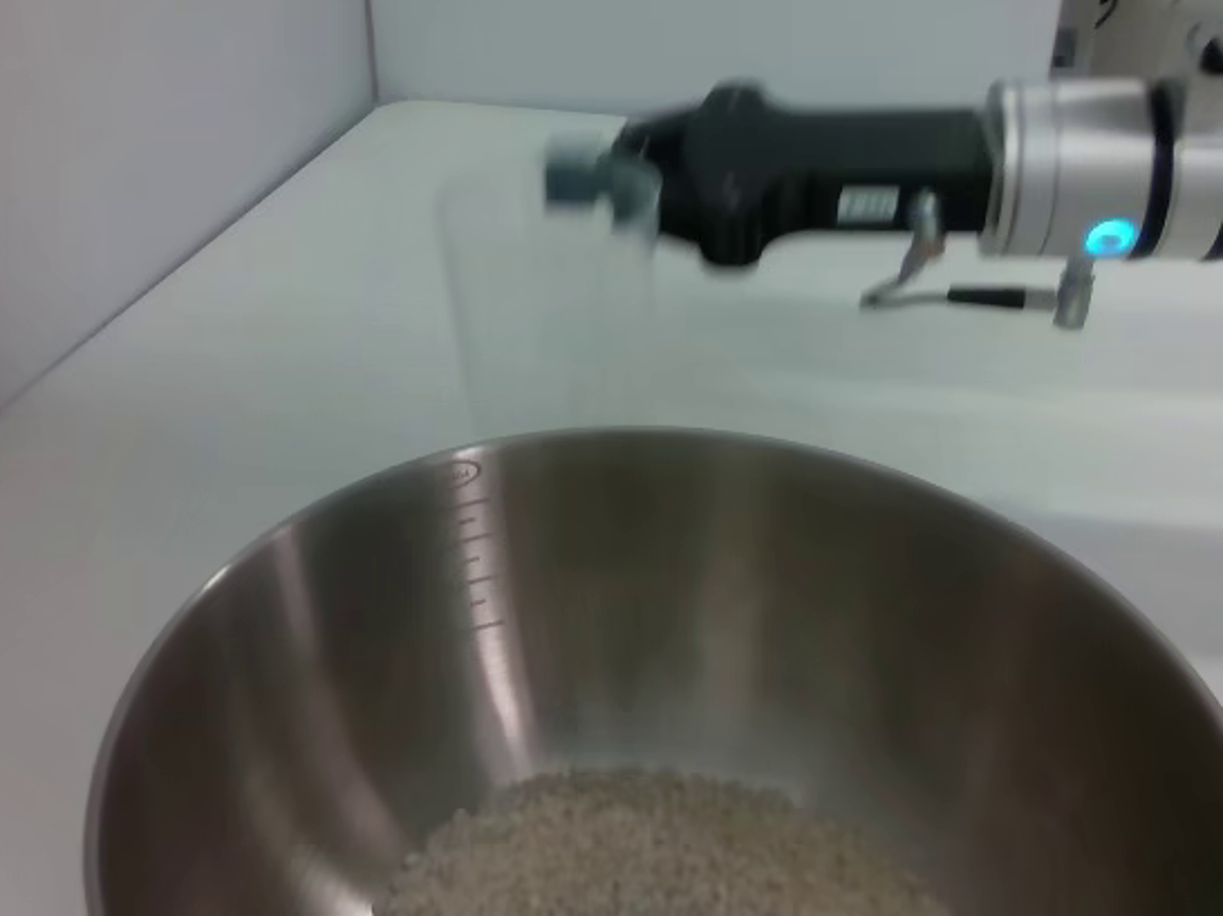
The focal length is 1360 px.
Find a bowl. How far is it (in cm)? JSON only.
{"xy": [352, 601], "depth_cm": 34.4}
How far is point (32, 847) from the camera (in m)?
0.366
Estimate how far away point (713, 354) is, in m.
0.574
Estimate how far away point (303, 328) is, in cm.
60.9
